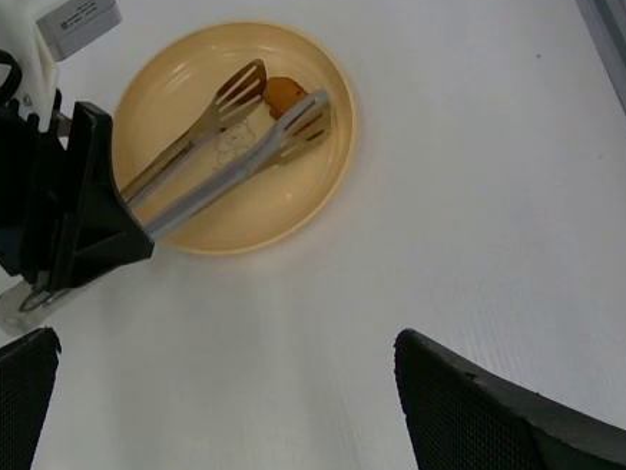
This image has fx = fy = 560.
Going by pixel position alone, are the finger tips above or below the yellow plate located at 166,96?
below

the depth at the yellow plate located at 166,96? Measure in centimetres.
47.7

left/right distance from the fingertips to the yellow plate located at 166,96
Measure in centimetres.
left 5.3

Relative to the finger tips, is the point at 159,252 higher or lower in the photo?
higher

